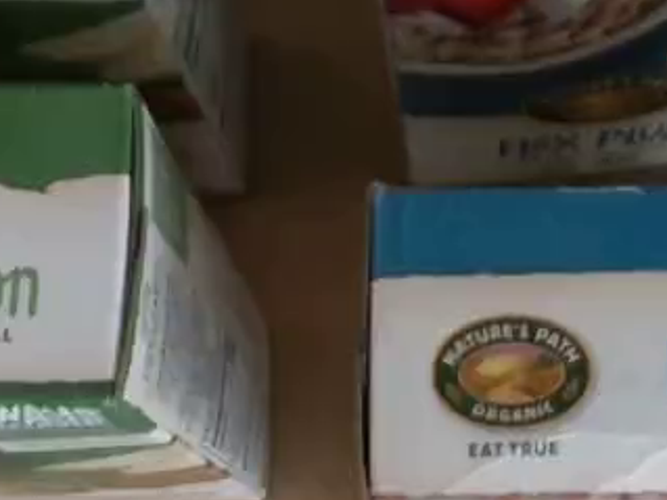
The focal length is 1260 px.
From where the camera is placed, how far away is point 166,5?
0.338 metres

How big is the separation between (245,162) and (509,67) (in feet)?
0.448

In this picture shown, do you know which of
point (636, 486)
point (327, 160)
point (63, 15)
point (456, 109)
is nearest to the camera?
point (636, 486)

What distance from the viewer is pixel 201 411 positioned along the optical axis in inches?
12.28

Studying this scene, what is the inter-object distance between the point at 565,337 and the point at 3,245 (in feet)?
0.359

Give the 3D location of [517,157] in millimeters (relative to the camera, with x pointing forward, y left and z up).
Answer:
(417, -61, 30)

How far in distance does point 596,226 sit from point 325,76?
0.244m

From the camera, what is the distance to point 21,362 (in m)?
0.242

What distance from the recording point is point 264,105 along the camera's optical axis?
1.542 ft

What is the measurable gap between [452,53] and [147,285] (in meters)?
0.123

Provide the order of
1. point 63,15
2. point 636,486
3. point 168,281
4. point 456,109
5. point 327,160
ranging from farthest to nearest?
point 327,160, point 456,109, point 63,15, point 168,281, point 636,486

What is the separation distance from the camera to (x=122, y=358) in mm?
242

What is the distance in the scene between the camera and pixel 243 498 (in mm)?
414

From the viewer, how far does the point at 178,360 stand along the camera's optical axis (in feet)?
0.929

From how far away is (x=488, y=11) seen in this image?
316 millimetres

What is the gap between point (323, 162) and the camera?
46.2 centimetres

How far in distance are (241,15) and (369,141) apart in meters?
0.062

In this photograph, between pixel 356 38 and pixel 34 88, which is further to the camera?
pixel 356 38

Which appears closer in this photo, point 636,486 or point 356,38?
point 636,486

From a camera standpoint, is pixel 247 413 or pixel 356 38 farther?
pixel 356 38

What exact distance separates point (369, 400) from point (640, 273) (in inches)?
2.23

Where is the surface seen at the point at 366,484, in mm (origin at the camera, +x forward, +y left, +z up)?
(231, -6, -43)

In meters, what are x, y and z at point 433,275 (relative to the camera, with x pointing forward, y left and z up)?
(0.240, -0.019, -0.005)
